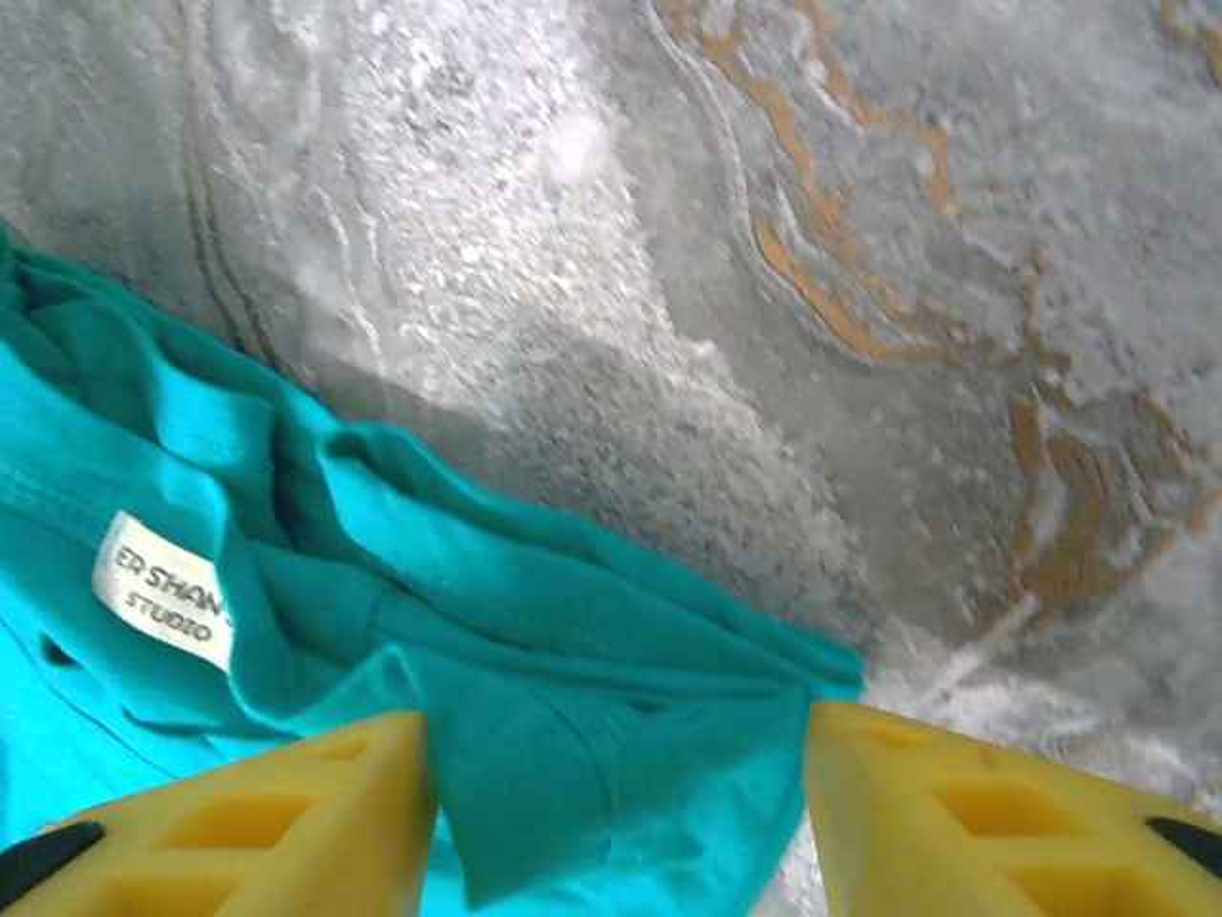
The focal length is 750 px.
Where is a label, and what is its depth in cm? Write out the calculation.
Position in the image: (163, 591)
Opposite edges: (147, 633), (194, 554)
Apparent span = √((194 − 147)² + (633 − 554)²) = 92 px
Real span ≈ 1.7 cm
Depth = focal length × real span / apparent span = 750 × 1.7 / 92 = 13.9 cm
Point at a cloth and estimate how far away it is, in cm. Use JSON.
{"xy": [617, 707], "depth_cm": 10.0}
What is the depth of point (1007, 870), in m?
0.06
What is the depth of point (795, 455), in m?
0.11
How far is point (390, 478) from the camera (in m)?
0.11
